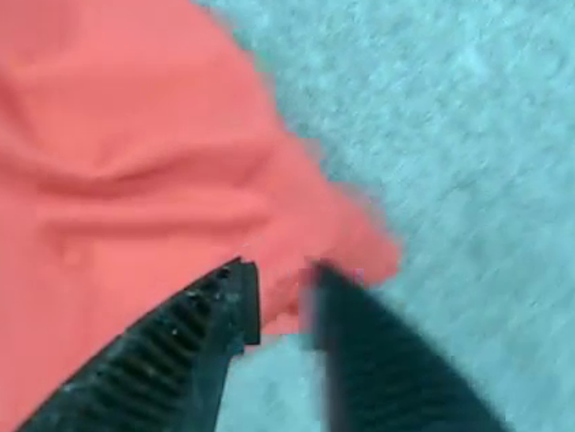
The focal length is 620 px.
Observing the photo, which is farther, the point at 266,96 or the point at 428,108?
the point at 428,108

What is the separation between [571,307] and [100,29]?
24.9 cm

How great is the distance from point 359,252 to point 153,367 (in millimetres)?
163

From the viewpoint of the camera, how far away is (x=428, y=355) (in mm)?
104

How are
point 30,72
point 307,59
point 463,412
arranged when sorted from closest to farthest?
1. point 463,412
2. point 30,72
3. point 307,59

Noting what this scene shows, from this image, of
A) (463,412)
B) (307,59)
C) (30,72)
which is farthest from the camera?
(307,59)

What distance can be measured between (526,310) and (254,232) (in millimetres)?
145

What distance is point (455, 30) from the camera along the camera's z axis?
0.270 meters

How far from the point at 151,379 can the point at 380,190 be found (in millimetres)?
188

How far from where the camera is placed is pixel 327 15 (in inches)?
10.02

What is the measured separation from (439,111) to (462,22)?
1.57 inches

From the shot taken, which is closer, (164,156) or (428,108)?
(164,156)

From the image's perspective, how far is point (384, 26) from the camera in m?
0.262

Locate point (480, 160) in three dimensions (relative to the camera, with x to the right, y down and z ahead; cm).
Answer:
(8.8, -2.6, 28.2)

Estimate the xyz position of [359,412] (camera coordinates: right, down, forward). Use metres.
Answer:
(0.010, 0.028, 0.091)

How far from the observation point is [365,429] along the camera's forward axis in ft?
0.287

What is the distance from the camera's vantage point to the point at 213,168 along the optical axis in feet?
0.762

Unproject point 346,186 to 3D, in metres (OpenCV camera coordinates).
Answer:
(0.026, -0.013, 0.268)

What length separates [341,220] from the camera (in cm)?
24.6

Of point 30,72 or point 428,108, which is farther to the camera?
point 428,108

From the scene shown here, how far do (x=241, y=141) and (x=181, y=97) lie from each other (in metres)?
0.027

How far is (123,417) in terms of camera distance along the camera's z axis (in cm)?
9.0

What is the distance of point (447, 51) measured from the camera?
27.0cm
